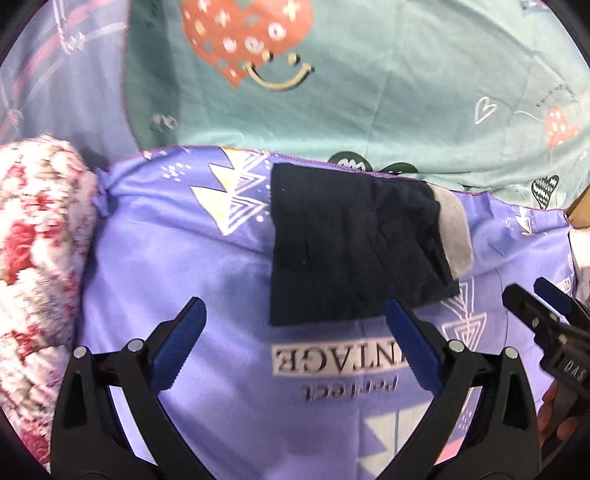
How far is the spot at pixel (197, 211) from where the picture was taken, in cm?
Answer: 25.1 centimetres
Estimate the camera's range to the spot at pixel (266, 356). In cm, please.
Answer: 19.2 centimetres
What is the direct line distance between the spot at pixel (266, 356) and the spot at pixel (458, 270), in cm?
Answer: 21.3 centimetres
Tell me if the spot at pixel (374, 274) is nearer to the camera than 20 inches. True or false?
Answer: true
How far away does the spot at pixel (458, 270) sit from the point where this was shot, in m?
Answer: 0.191 metres
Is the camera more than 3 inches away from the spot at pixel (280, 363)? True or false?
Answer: true
